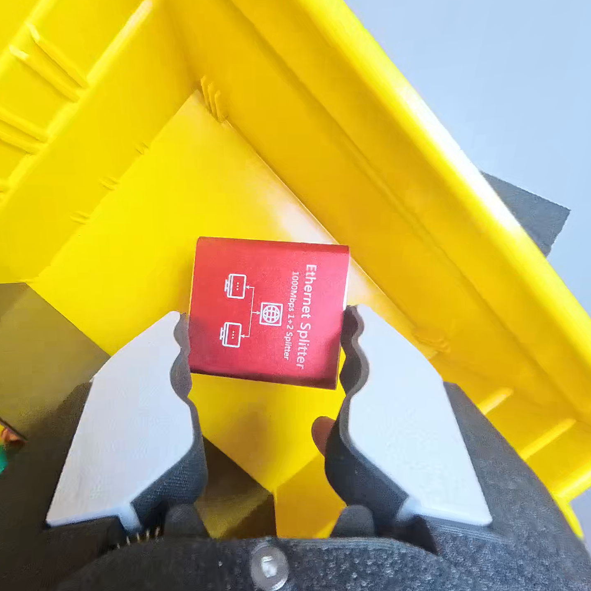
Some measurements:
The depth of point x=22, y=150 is 114 millimeters.
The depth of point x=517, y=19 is 178 millimeters.
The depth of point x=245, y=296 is 128 millimeters.
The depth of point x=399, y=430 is 75 millimeters.
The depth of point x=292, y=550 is 47 millimeters.
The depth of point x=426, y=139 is 80 millimeters.
